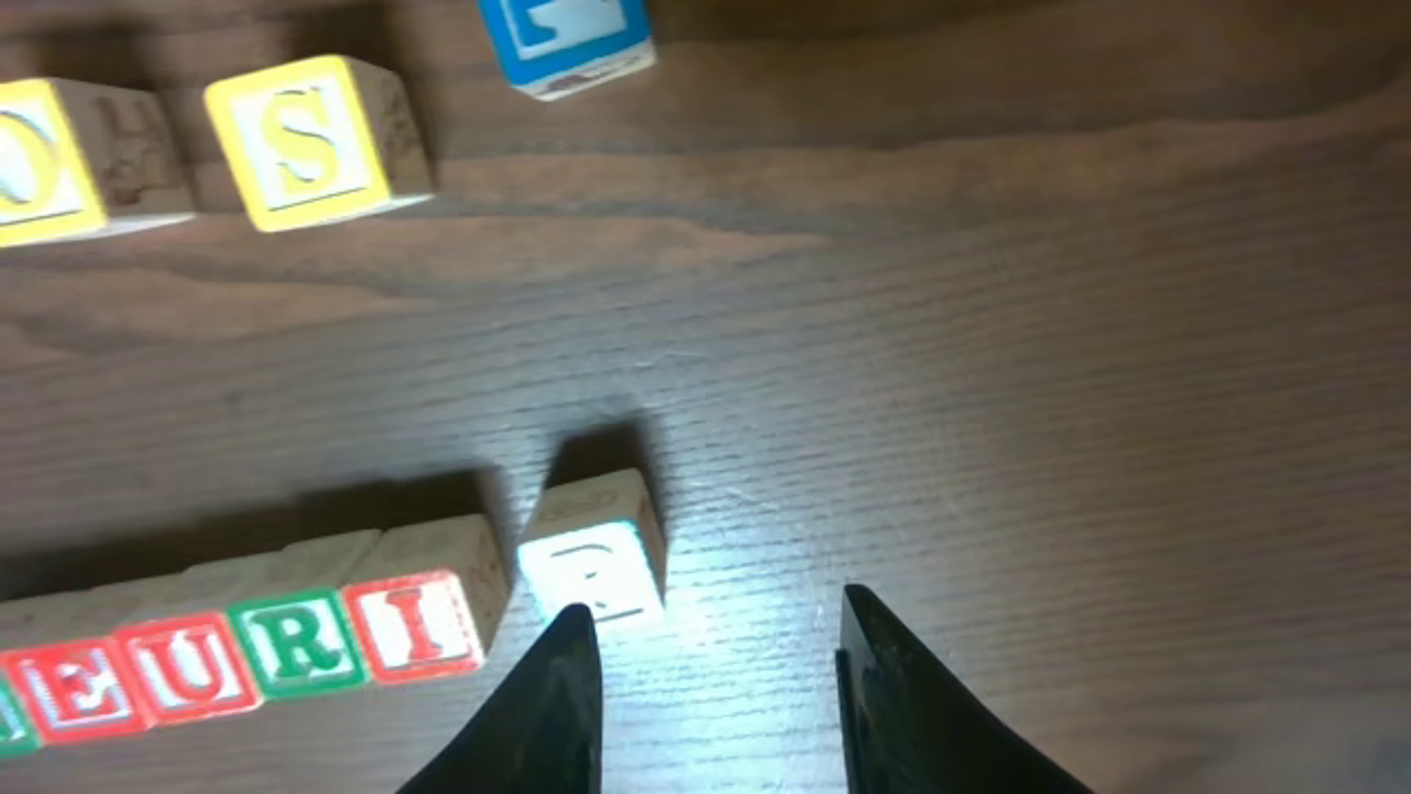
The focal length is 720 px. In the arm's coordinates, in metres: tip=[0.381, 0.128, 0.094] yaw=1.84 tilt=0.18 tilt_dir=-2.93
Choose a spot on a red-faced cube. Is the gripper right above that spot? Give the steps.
Red-faced cube: pixel (184, 651)
Going straight down, the gripper lands at: (696, 428)
Offset right in the image ≈ -0.129 m
Offset up in the image ≈ -0.051 m
Image right, in the arm's axes = (cos(yaw), sin(yaw)) = (cos(1.84), sin(1.84)) = (-0.266, 0.964)
Image up, in the arm's axes = (-sin(yaw), cos(yaw)) = (-0.964, -0.266)
Move = offset right · image right + offset up · image up = -0.129 · (-0.266, 0.964) + (-0.051) · (-0.964, -0.266) = (0.083, -0.111) m
Target = tip + move = (0.381, 0.128) + (0.083, -0.111) = (0.464, 0.017) m
Length of the move = √(0.083² + (-0.111)²) = 0.139 m
Lined up (within 0.02 m)? 0.139 ≥ 0.02, so no
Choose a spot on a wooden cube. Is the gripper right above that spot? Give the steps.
Wooden cube: pixel (596, 543)
Going straight down, the gripper lands at: (696, 428)
Offset right in the image ≈ -0.023 m
Offset up in the image ≈ -0.021 m
Image right, in the arm's axes = (cos(yaw), sin(yaw)) = (cos(1.84), sin(1.84)) = (-0.266, 0.964)
Image up, in the arm's axes = (-sin(yaw), cos(yaw)) = (-0.964, -0.266)
Move = offset right · image right + offset up · image up = -0.023 · (-0.266, 0.964) + (-0.021) · (-0.964, -0.266) = (0.026, -0.017) m
Target = tip + move = (0.381, 0.128) + (0.026, -0.017) = (0.407, 0.111) m
Length of the move = √(0.026² + (-0.017)²) = 0.031 m
Lined up (within 0.02 m)? 0.031 ≥ 0.02, so no
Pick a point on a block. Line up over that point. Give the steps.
Block: pixel (316, 129)
Going straight down, the gripper lands at: (696, 428)
Offset right in the image ≈ -0.077 m
Offset up in the image ≈ 0.073 m
Image right, in the arm's axes = (cos(yaw), sin(yaw)) = (cos(1.84), sin(1.84)) = (-0.266, 0.964)
Image up, in the arm's axes = (-sin(yaw), cos(yaw)) = (-0.964, -0.266)
Move = offset right · image right + offset up · image up = -0.077 · (-0.266, 0.964) + 0.073 · (-0.964, -0.266) = (-0.050, -0.094) m
Target = tip + move = (0.381, 0.128) + (-0.050, -0.094) = (0.331, 0.034) m
Length of the move = √((-0.050)² + (-0.094)²) = 0.106 m
Lined up before moving (within 0.02 m)? 0.106 ≥ 0.02, so no
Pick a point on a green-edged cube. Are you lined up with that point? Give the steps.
Green-edged cube: pixel (292, 627)
Going straight down, the gripper lands at: (696, 428)
Offset right in the image ≈ -0.101 m
Offset up in the image ≈ -0.044 m
Image right, in the arm's axes = (cos(yaw), sin(yaw)) = (cos(1.84), sin(1.84)) = (-0.266, 0.964)
Image up, in the arm's axes = (-sin(yaw), cos(yaw)) = (-0.964, -0.266)
Move = offset right · image right + offset up · image up = -0.101 · (-0.266, 0.964) + (-0.044) · (-0.964, -0.266) = (0.069, -0.086) m
Target = tip + move = (0.381, 0.128) + (0.069, -0.086) = (0.450, 0.042) m
Length of the move = √(0.069² + (-0.086)²) = 0.110 m
Lined up (within 0.02 m)? 0.110 ≥ 0.02, so no
